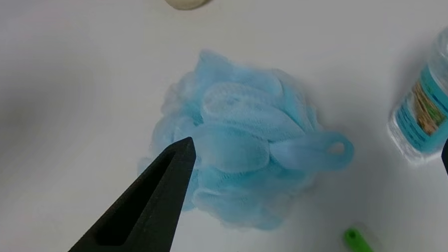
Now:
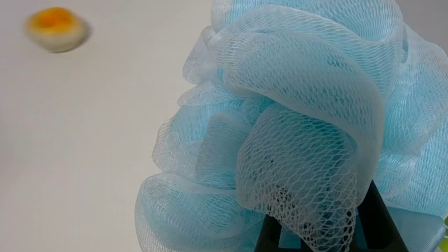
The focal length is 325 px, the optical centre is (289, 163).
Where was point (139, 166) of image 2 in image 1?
hidden
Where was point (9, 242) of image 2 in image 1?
hidden
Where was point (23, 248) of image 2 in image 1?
hidden
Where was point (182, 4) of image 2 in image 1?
out of view
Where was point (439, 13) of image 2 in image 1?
out of view
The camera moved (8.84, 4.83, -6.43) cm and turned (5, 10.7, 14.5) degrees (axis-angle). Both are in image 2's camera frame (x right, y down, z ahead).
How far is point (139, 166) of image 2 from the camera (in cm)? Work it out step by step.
Match in image 1: hidden, so can't triangulate
Depth ≈ 38.0 cm
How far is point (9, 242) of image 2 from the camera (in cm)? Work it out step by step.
Match in image 1: hidden, so can't triangulate
Depth ≈ 32.1 cm
